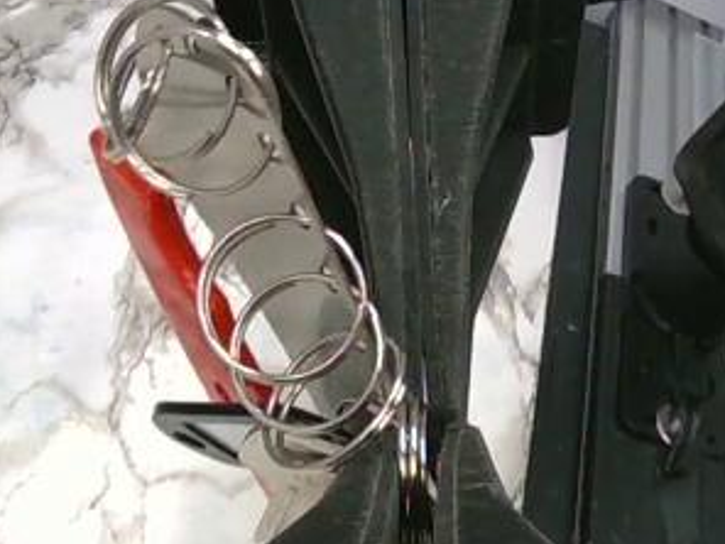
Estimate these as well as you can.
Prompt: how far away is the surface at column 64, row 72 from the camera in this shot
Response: approx. 54.8 centimeters

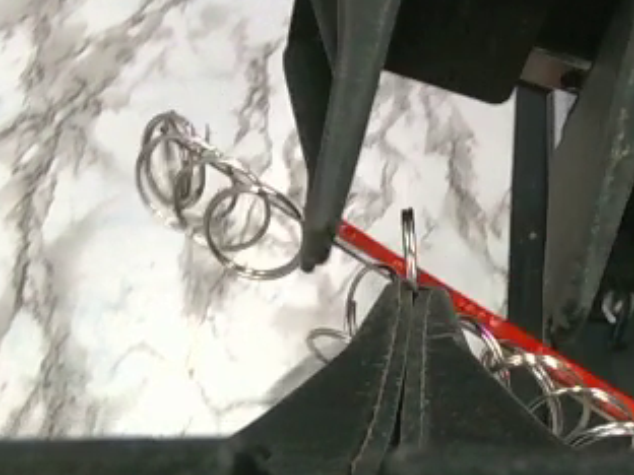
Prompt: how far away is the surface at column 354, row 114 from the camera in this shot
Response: approx. 15.0 centimeters

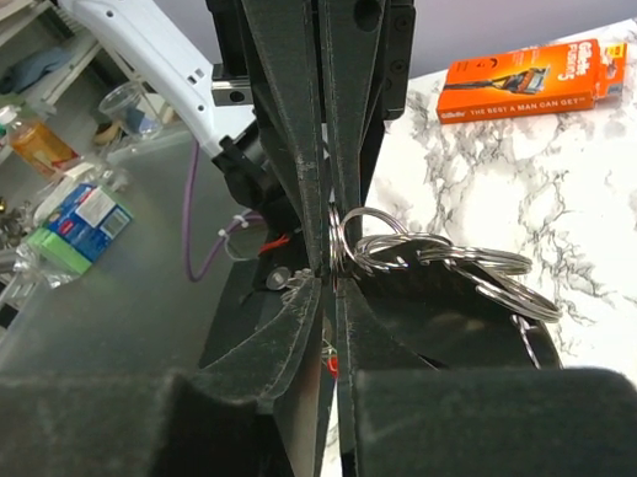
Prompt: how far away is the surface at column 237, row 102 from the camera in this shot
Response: approx. 20.2 centimeters

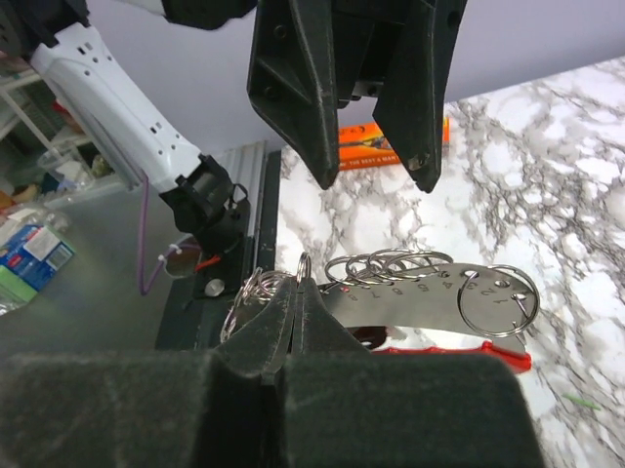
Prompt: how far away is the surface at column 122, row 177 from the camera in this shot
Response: approx. 81.0 centimeters

